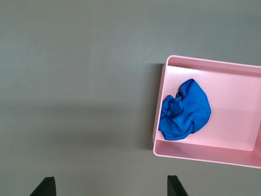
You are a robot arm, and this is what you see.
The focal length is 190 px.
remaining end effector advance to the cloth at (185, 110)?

36 cm

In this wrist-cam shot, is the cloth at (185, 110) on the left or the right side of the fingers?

Right

